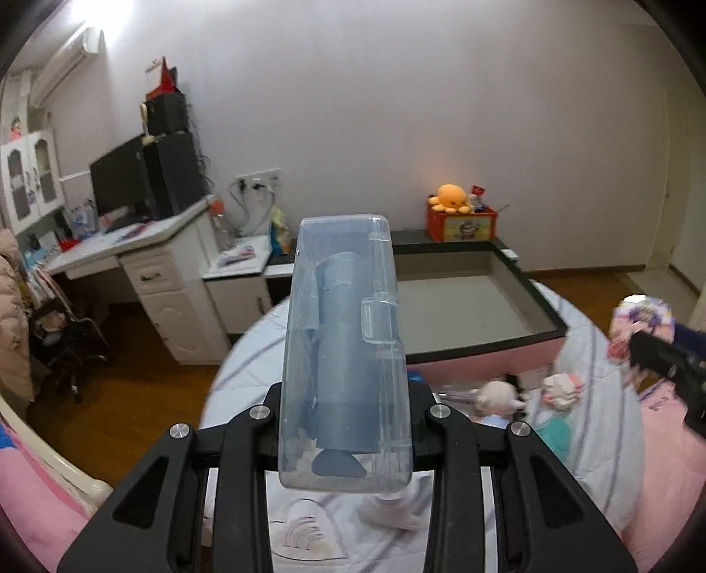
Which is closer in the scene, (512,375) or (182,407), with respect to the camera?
(512,375)

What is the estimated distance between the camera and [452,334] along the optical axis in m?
0.330

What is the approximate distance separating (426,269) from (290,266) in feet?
2.756

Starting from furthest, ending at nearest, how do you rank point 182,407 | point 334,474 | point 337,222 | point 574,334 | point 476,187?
point 476,187 > point 182,407 > point 574,334 > point 337,222 > point 334,474

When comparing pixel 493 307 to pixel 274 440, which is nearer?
pixel 274 440

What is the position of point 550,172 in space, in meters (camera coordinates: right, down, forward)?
(1.252, -0.723, 1.195)

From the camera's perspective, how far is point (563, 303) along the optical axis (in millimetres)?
349

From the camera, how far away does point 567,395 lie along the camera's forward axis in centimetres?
20.3

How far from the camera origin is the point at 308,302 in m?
0.088

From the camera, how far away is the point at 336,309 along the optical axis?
3.34 inches

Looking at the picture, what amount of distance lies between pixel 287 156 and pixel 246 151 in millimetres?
217

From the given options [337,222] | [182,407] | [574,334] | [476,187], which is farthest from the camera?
[476,187]

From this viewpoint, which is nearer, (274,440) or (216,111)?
(274,440)

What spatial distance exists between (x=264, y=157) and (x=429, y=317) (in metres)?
1.209

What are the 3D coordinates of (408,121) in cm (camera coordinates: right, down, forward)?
(30.0, -81.8, 111.0)

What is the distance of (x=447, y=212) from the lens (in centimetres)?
115.1

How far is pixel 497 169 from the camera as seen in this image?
1225 millimetres

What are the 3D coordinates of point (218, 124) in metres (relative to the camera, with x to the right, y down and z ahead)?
(-0.644, -0.837, 1.075)

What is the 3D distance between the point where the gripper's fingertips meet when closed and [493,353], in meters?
0.193

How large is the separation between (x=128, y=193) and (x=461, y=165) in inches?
71.46

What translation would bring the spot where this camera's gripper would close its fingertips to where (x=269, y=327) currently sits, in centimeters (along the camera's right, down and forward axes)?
(-11.0, 1.8, 24.7)

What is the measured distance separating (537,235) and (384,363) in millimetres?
1875

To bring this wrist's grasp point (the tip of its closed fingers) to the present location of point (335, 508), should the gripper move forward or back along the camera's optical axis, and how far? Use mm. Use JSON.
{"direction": "forward", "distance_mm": 41}

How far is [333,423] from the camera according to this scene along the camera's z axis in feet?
0.220

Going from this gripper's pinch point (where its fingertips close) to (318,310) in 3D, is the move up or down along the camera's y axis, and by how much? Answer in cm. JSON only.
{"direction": "up", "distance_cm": 2.8}

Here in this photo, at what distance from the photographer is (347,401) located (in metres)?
0.070

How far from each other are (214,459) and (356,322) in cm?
6.1
